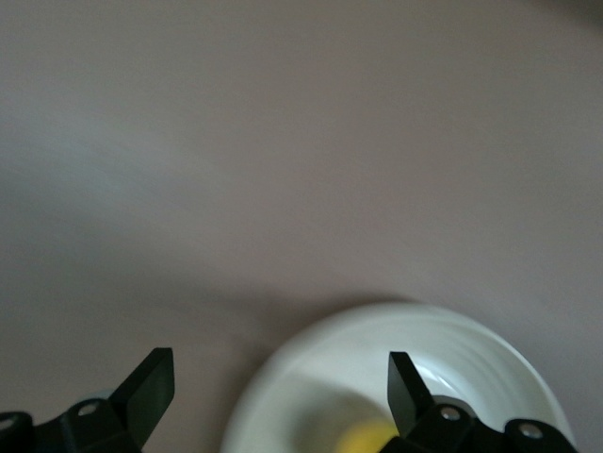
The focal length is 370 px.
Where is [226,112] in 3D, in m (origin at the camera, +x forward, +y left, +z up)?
(0.230, 0.049, 0.074)

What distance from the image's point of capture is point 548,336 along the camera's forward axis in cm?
23.9

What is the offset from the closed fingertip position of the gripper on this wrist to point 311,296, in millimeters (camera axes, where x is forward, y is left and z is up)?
(65, -15, 21)

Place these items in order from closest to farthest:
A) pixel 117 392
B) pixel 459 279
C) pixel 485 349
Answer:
1. pixel 117 392
2. pixel 485 349
3. pixel 459 279

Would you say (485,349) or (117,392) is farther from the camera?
(485,349)

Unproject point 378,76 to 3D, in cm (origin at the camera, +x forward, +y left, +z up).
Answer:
(23.8, -4.8, 10.0)

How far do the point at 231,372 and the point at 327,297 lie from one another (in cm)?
7.5

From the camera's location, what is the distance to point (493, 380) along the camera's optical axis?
8.66 inches

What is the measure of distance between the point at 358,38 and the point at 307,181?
0.332 feet

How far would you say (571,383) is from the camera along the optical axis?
0.238m

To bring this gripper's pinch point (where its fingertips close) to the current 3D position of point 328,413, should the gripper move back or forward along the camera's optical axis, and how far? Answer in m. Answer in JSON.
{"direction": "forward", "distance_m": 0.052}

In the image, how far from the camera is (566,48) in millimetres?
248

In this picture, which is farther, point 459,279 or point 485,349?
point 459,279

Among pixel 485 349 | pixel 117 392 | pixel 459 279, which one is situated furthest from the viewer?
pixel 459 279

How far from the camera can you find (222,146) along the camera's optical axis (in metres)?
0.229

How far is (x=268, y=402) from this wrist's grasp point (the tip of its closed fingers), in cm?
5.6

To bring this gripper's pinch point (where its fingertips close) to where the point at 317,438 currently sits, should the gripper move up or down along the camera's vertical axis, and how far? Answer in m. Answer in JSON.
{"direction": "down", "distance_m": 0.061}

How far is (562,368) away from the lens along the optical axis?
0.238 metres

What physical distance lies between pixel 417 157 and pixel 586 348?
169 mm

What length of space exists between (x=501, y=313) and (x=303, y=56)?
21.1 centimetres

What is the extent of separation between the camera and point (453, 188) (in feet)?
0.782

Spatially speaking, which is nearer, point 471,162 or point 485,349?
point 485,349

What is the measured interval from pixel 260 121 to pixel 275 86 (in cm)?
2.5

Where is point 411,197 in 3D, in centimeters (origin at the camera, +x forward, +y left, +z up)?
(23.6, -6.9, 2.1)

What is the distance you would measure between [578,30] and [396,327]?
238 mm

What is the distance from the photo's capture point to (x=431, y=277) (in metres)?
0.235

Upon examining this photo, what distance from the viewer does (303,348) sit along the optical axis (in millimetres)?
220
